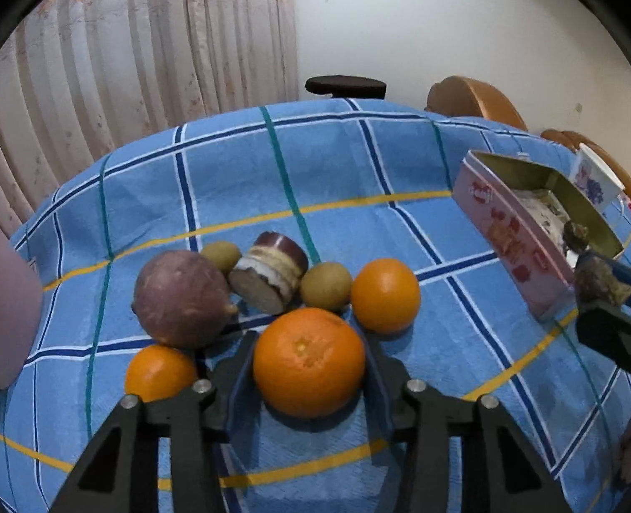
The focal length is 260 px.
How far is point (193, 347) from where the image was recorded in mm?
101

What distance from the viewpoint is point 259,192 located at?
18.7 cm

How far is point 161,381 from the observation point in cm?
8.2

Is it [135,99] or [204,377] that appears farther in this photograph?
[135,99]

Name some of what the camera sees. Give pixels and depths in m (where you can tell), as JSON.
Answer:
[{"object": "purple round fruit", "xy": [181, 298], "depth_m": 0.092}, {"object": "large orange", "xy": [309, 361], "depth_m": 0.083}, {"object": "printed cup", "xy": [594, 186]}]

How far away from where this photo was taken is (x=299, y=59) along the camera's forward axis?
1815mm

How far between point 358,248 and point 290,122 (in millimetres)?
118

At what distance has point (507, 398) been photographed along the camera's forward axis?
0.300 feet

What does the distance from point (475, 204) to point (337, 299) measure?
15.4 cm

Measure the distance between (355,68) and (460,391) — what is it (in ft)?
8.14

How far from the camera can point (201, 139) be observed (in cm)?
17.7

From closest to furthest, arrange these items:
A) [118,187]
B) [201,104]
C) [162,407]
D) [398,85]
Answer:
1. [162,407]
2. [118,187]
3. [201,104]
4. [398,85]

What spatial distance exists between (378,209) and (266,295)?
117 mm

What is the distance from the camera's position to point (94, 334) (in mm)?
115

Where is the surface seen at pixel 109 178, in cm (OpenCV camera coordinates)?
(-17.5, -7.1, 15.8)

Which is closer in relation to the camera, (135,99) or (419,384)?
(419,384)

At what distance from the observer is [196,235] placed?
167 mm

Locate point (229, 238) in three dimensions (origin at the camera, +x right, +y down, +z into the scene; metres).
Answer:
(-0.059, -0.013, 0.168)
